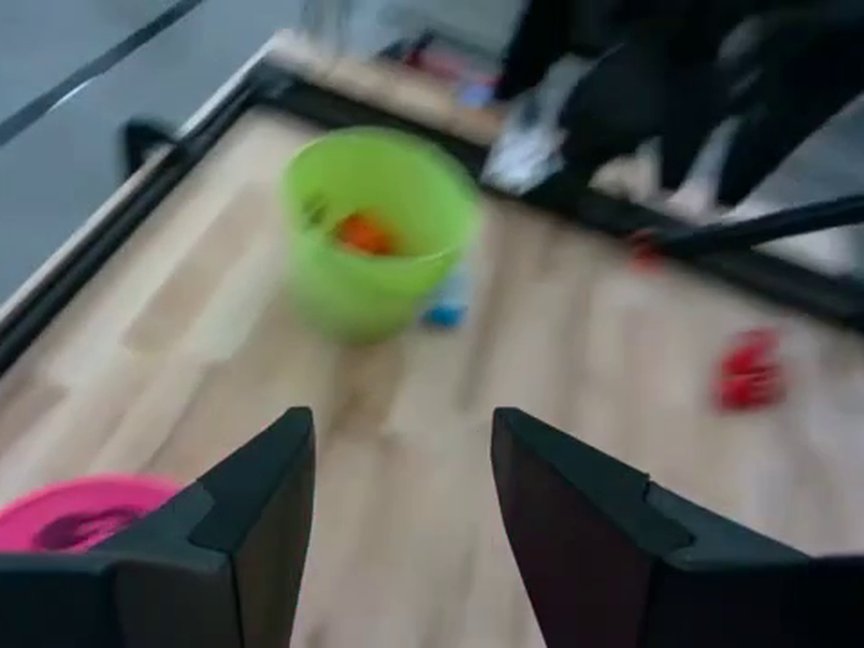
Input: An instruction says 'move ___ from the green cup at (373, 170) to reach the pink cup at (65, 515)' in the camera's view. Which word would make it wrong, left or right?
Output: Right
Input: If you rotated this photo by 180 degrees, would the pink cup at (65, 515) be the higher of the two, compared with the green cup at (373, 170)?
Output: Yes
Input: Spin the picture a full turn in its own plane. Which side of the pink cup at (65, 515) is the green cup at (373, 170) on then, left or right?
Output: Right
Input: If you convert top-origin pixel y to y-up coordinates using y' = height - y, which has the larger y', the green cup at (373, 170) or the pink cup at (65, 515)?
Output: The green cup
Input: If the pink cup at (65, 515) and the green cup at (373, 170) were towed in a line straight toward the camera, would the pink cup at (65, 515) be in front?
Output: Yes
